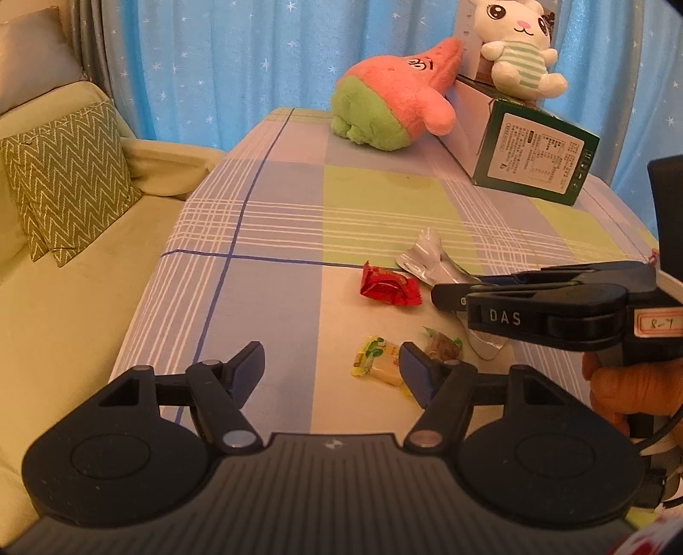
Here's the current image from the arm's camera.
After a horizontal mirror of the image, is the white bunny plush found to the left or right of the red candy located at (380,284)? Left
If the photo were cut vertically halfway between the red candy located at (380,284) and the white bunny plush, would the red candy located at (380,284) be on the left or right piece? Left
From which side should air be blown at the green box located at (513,147) to move it toward the photo's middle, right or left? Right
